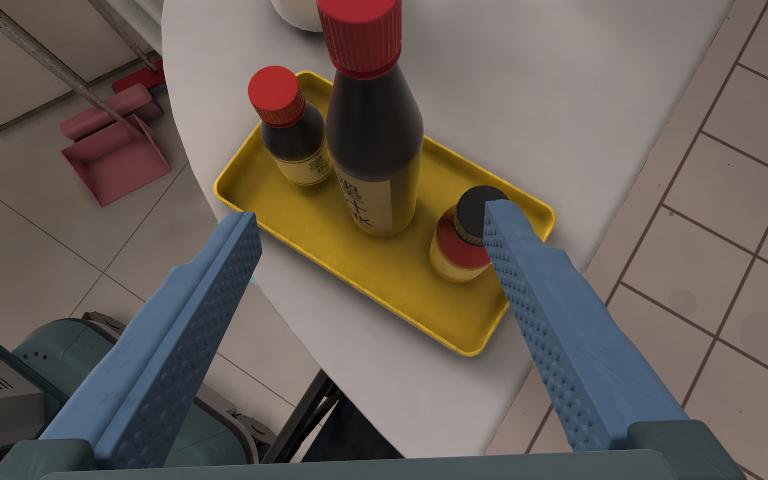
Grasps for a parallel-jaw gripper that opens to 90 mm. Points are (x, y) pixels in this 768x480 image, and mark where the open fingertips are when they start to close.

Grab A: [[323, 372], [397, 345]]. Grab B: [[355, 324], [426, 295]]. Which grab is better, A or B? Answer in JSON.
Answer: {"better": "B", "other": "misses"}

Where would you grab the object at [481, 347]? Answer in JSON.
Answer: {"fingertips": [[363, 314], [376, 276]]}

